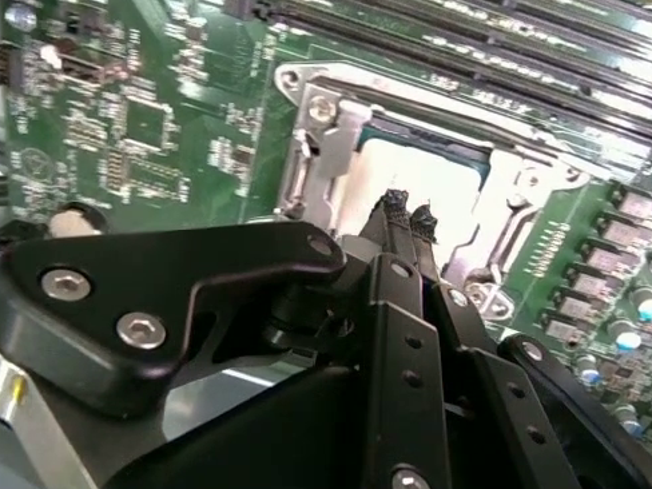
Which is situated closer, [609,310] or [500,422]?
[500,422]

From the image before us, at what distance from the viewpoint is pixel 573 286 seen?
0.177 meters

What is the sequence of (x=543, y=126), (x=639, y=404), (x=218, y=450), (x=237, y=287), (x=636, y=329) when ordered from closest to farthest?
1. (x=218, y=450)
2. (x=237, y=287)
3. (x=543, y=126)
4. (x=636, y=329)
5. (x=639, y=404)

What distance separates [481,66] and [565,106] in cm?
2.8

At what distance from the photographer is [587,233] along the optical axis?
17.4 cm

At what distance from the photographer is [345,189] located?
0.574 ft

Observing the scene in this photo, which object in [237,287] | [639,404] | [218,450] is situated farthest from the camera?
[639,404]

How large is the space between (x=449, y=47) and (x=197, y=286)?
0.357ft

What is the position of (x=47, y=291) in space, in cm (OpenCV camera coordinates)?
(-3.7, 0.6, 7.2)

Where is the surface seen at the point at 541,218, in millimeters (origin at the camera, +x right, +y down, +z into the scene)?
(72, -9, 175)

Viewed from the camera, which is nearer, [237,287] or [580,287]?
[237,287]

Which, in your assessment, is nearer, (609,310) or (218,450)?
(218,450)

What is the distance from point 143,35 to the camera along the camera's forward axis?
0.171 meters

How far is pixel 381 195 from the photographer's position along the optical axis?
6.16 inches

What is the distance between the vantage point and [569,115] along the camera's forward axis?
15.6 centimetres

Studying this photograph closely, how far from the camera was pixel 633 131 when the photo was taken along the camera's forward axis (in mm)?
155

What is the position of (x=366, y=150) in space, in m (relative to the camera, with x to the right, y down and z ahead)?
(0.013, -0.029, 0.167)

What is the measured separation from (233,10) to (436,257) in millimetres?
98

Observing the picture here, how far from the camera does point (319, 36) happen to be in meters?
0.160

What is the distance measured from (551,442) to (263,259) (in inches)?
2.29

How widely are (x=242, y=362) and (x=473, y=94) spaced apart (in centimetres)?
10.7

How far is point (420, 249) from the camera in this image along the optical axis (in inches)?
5.58

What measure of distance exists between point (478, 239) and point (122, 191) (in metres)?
0.129
